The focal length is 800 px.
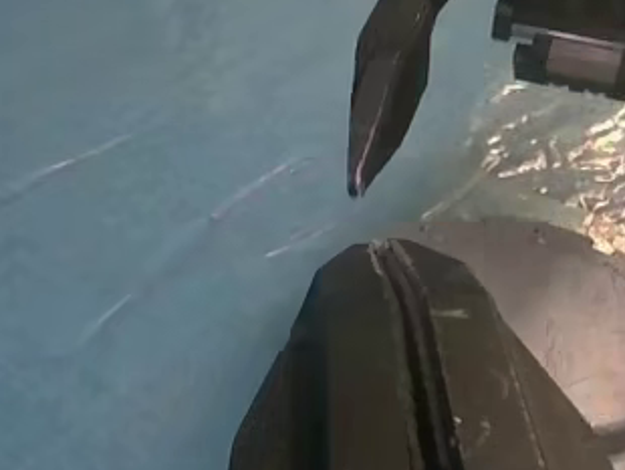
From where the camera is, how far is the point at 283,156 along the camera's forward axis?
0.320 meters

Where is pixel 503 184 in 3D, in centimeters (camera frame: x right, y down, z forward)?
(7.6, -2.0, 31.6)

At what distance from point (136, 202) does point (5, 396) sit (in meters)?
0.094

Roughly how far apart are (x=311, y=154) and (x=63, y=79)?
0.126 m

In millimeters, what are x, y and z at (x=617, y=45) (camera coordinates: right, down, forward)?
(83, -52, 214)

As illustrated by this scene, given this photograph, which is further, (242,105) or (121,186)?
(242,105)

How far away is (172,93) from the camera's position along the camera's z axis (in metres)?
0.353

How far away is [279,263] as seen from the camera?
26.8 centimetres

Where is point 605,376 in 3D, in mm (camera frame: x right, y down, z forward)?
(60, 29, 164)

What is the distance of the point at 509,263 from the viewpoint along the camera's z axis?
0.186 meters

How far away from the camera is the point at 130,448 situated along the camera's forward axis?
0.679ft

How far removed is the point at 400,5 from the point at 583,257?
83 mm

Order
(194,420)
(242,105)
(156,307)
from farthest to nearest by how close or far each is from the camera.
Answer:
1. (242,105)
2. (156,307)
3. (194,420)

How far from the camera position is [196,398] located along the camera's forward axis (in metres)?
0.221

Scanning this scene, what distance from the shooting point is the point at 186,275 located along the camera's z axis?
0.260 m

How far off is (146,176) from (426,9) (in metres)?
0.137

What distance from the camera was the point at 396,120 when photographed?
21.0 cm

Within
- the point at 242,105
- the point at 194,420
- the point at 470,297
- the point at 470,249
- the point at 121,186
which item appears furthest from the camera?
the point at 242,105

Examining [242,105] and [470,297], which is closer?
[470,297]

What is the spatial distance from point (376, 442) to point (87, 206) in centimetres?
23.8

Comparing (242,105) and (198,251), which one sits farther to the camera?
(242,105)

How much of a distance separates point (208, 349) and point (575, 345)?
0.359ft

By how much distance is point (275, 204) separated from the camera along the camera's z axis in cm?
29.4
